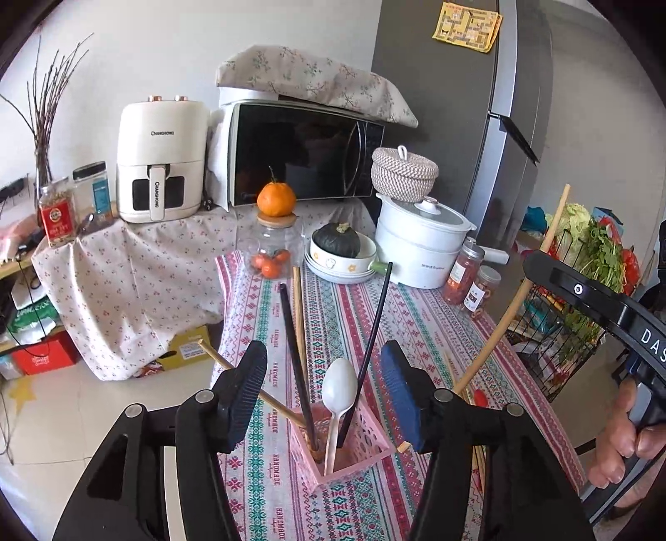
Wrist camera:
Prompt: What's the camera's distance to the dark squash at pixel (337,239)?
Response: 538 millimeters.

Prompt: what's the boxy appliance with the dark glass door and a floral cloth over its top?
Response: a microwave

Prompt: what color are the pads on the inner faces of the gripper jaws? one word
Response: blue

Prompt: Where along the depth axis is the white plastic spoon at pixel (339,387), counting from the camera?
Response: 217 millimeters.

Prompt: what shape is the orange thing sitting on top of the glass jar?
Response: round, slightly flattened

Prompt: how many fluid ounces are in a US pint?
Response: There are 16 US fluid ounces in a US pint.

